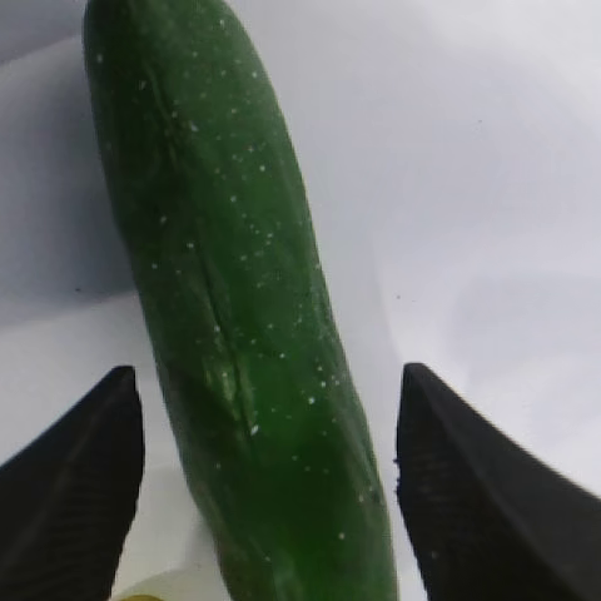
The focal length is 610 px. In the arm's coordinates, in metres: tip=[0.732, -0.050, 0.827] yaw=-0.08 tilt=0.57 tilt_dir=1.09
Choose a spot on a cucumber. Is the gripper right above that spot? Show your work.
Cucumber: at (229, 312)
Spot straight below the gripper: (268, 406)
Offset right in the image ≈ -0.009 m
Offset up in the image ≈ 0.018 m
Image right, in the arm's axes = (cos(yaw), sin(yaw)) = (cos(-0.08), sin(-0.08)) = (0.997, -0.080)
Image up, in the arm's axes = (-sin(yaw), cos(yaw)) = (0.080, 0.997)
Move = offset right × image right + offset up × image up = -0.009 × (0.997, -0.080) + 0.018 × (0.080, 0.997) = (-0.008, 0.019) m
New position = tip + move = (0.732, -0.050) + (-0.008, 0.019) = (0.724, -0.031) m
Length of the move = √((-0.008)² + 0.019²) = 0.021 m
Lined up (within 0.02 m)? 0.021 ≥ 0.02, so no
